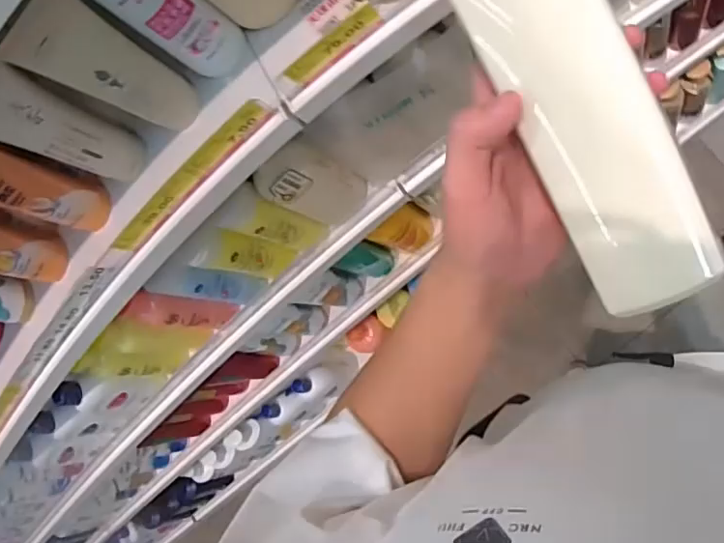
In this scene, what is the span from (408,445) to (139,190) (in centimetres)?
37.1

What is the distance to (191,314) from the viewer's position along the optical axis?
767 millimetres

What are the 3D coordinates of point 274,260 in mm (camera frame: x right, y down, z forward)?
(-116, -13, 774)

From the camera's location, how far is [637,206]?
0.850 ft

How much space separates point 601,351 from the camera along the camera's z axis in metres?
1.412

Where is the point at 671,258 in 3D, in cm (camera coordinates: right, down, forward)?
(15.0, -0.6, 26.1)

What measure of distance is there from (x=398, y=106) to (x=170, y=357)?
51.5 cm

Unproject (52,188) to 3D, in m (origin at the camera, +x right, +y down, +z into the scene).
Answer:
(-0.318, -0.075, 0.533)

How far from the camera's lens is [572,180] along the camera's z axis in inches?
10.63

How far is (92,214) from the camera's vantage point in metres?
0.578

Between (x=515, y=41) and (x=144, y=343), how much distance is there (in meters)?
0.657

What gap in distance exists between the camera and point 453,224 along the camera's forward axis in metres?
0.301

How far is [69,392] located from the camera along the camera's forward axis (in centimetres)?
75.0

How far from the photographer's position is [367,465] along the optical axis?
1.210 ft

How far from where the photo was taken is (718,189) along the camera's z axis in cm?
130.1
